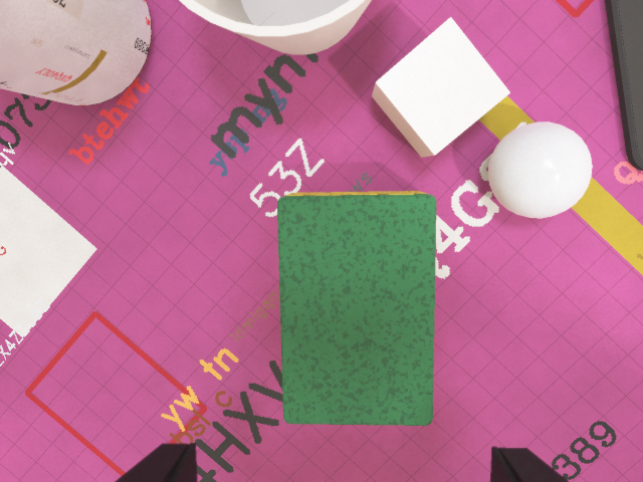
camera depth of the ball at pixel 540,170 ... 20 cm
3D dist the sponge at pixel 358,306 to the cube at pixel 438,89 ... 10 cm
camera range to the cube at pixel 438,89 ... 20 cm
depth reading for the sponge at pixel 358,306 ... 22 cm
